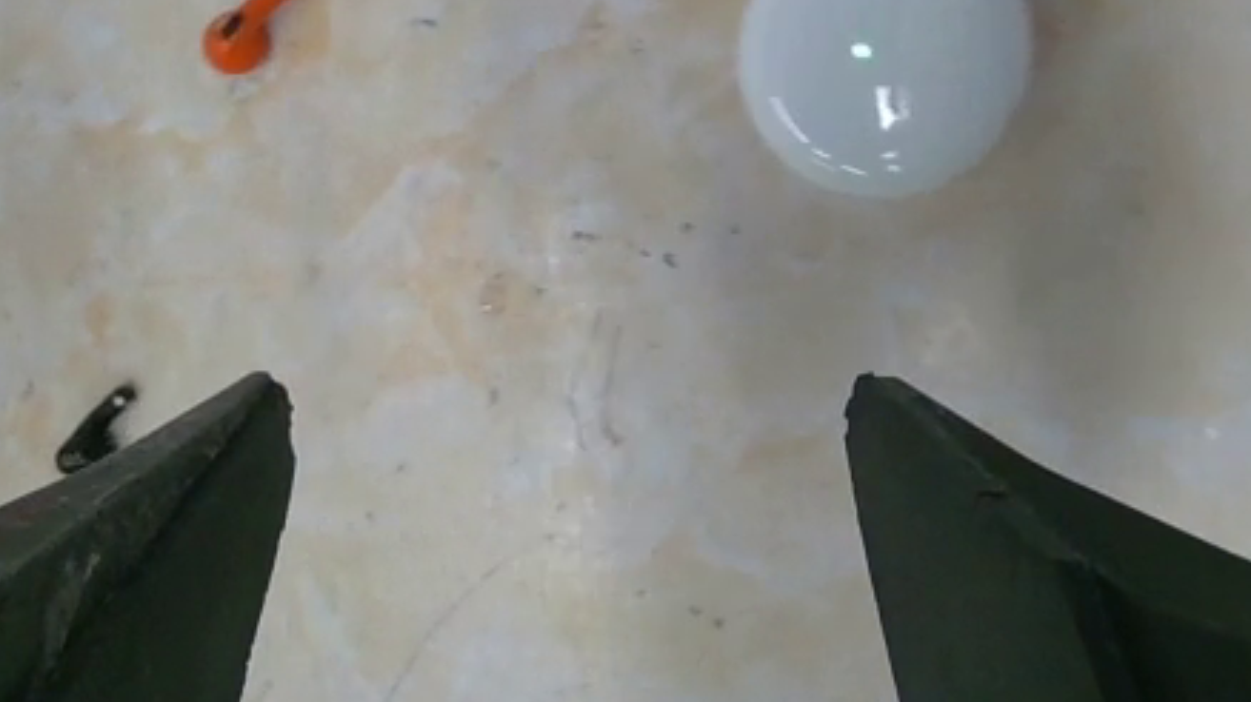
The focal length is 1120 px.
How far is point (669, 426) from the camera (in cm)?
23.2
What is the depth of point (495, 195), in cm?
24.6
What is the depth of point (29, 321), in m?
0.328
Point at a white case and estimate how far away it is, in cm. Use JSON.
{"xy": [883, 49], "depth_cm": 18.3}
